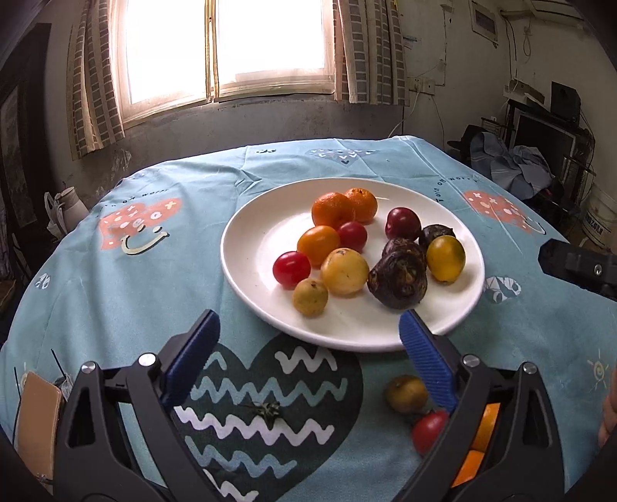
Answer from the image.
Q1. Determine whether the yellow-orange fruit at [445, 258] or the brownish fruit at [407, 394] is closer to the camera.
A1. The brownish fruit

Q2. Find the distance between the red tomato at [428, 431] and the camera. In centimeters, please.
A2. 8.7 centimeters

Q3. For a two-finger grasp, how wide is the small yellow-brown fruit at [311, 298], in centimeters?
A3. 2.5 centimeters

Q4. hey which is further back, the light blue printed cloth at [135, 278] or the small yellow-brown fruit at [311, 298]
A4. The light blue printed cloth

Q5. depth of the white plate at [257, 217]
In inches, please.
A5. 10.3 inches

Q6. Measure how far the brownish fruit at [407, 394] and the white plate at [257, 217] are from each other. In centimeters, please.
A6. 22.5 centimeters

